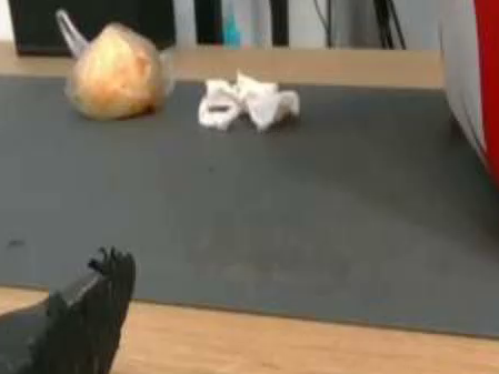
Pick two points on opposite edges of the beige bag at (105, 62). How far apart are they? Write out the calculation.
Real span ≈ 8.0 cm
Opposite edges: (74, 66), (161, 55)
Span in the image = √((161 − 74)² + (66 − 55)²) = 88 px
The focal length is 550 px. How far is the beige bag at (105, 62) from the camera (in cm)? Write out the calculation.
Distance = focal length × real span ÷ span in the image = 550 × 8.0 ÷ 88 = 50.0 cm
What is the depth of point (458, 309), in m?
0.266
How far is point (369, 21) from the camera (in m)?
2.889
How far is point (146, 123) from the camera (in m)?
0.504
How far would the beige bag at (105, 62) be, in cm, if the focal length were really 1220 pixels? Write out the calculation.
Distance = focal length × real span ÷ span in the image = 1220 × 8.0 ÷ 88 = 110.9 cm
